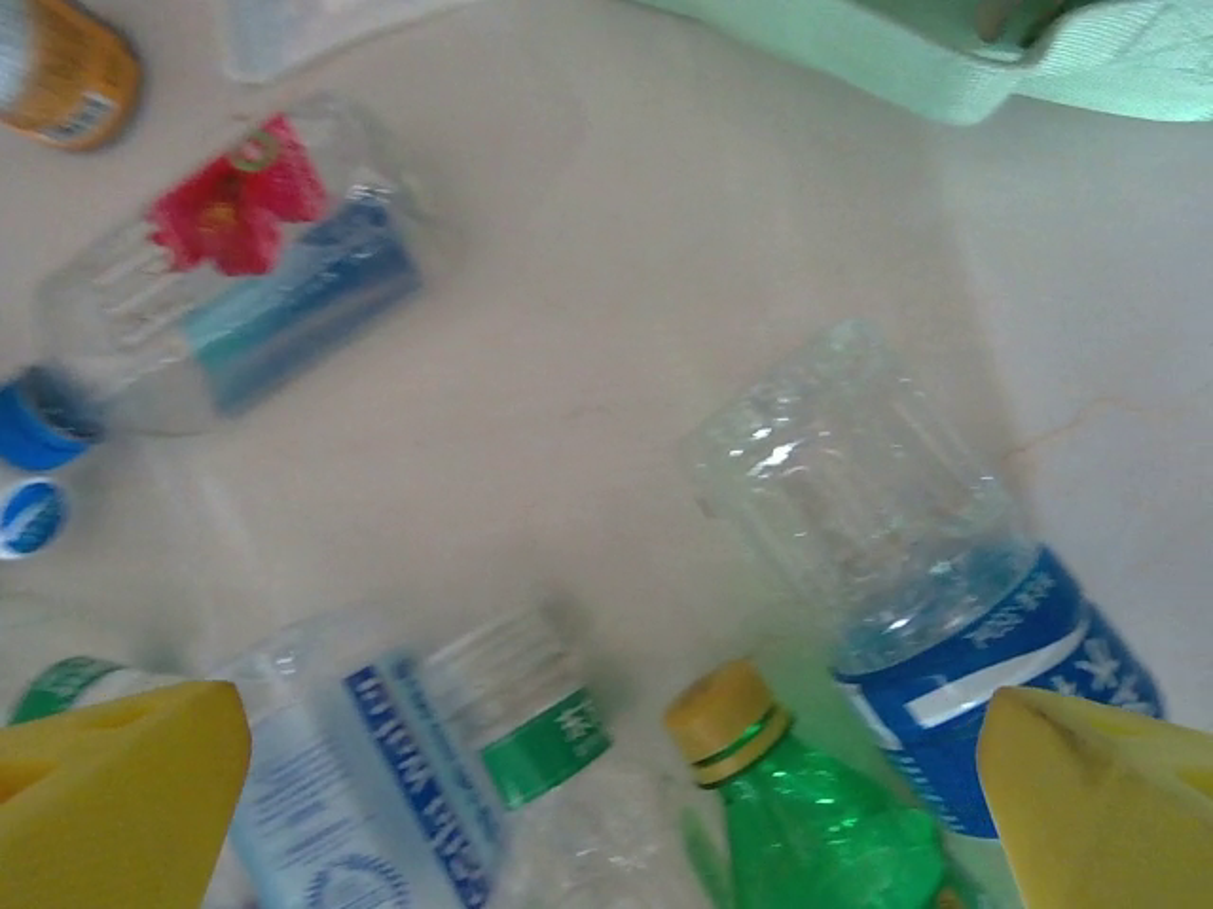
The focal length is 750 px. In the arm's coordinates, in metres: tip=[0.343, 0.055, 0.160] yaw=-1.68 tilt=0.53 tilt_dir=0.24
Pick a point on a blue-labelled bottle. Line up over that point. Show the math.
Blue-labelled bottle: at (836, 468)
Spot straight below the gripper: (700, 574)
Offset right in the picture ≈ 0.035 m
Offset up in the picture ≈ 0.033 m
Picture right, in the arm's axes = (cos(yaw), sin(yaw)) = (cos(-1.68), sin(-1.68)) = (-0.109, -0.994)
Picture up, in the arm's axes = (-sin(yaw), cos(yaw)) = (0.994, -0.109)
Move = offset right × picture right + offset up × picture up = 0.035 × (-0.109, -0.994) + 0.033 × (0.994, -0.109) = (0.029, -0.038) m
Target = tip + move = (0.343, 0.055) + (0.029, -0.038) = (0.372, 0.017) m
Distance to move = √(0.029² + (-0.038)²) = 0.048 m
Already lined up (within 0.02 m)? 0.048 ≥ 0.02, so no
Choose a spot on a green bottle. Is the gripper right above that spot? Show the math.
Green bottle: at (823, 837)
Spot straight below the gripper: (700, 574)
Offset right in the picture ≈ 0.034 m
Offset up in the picture ≈ -0.059 m
Picture right, in the arm's axes = (cos(yaw), sin(yaw)) = (cos(-1.68), sin(-1.68)) = (-0.109, -0.994)
Picture up, in the arm's axes = (-sin(yaw), cos(yaw)) = (0.994, -0.109)
Move = offset right × picture right + offset up × picture up = 0.034 × (-0.109, -0.994) + (-0.059) × (0.994, -0.109) = (-0.062, -0.027) m
Target = tip + move = (0.343, 0.055) + (-0.062, -0.027) = (0.281, 0.028) m
Distance to move = √((-0.062)² + (-0.027)²) = 0.068 m
Lined up (within 0.02 m)? 0.068 ≥ 0.02, so no
